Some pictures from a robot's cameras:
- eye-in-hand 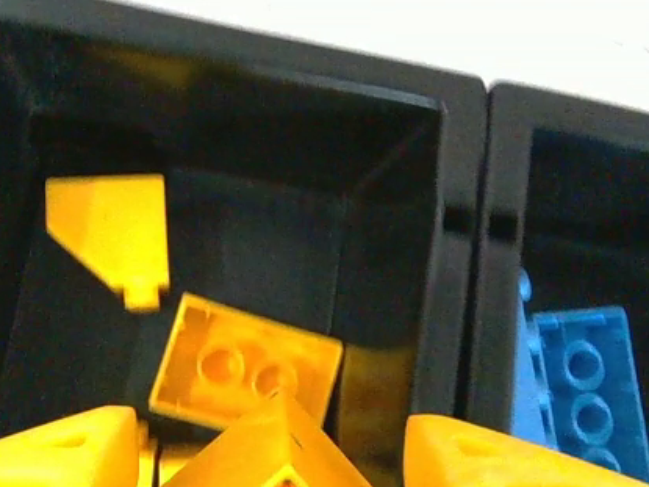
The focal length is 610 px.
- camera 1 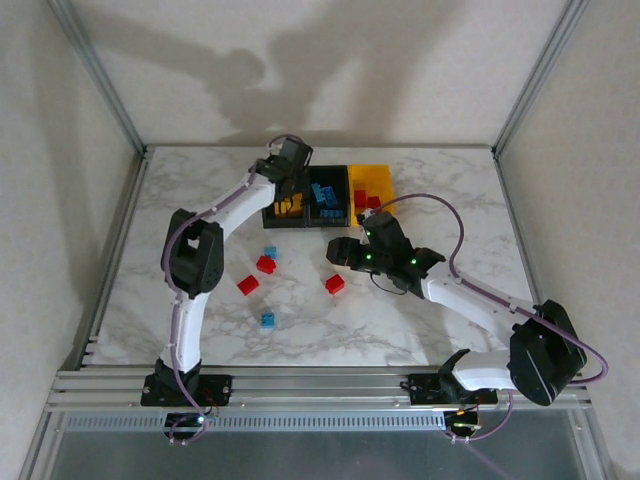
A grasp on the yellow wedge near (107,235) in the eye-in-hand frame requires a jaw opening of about 0.029 m.
